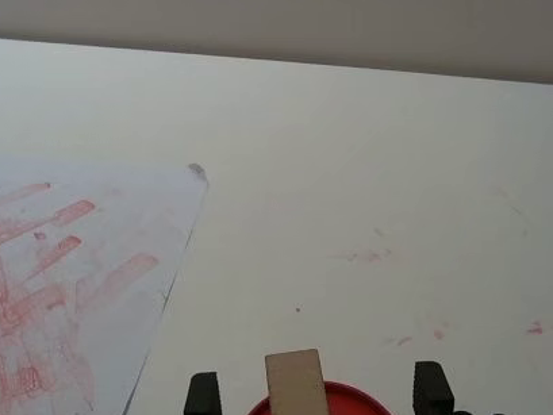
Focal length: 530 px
Please tell me the depth of the spot at 425,166 as seen from the camera. Answer in centimeters. Roughly is fine. Say it as you would aloud.
Thirty-one centimetres.

I need the depth offset of the spot at 62,34 relative to the spot at 353,116, please. Answer in centimeters. Roughly is fine. Say it as you would aloud.
Eight centimetres.

distance from camera to the spot at 219,276 (centimeters)? Roughly is fine. Say it as you would aloud.
Twenty-five centimetres.

Give the range difference of the spot at 348,166 relative to the spot at 18,262. Answer in centimeters. Roughly is fine. Say it as you would aloud.
Five centimetres.

Depth estimate for the spot at 533,271, please. Answer in centimeters. Roughly is fine. Say it as you would aloud.
Twenty-five centimetres.

In three-dimensional space, how far apart are the spot at 348,166 and the spot at 353,116 (centimeters)? Roughly is fine. Say it as you would aloud.
Five centimetres.

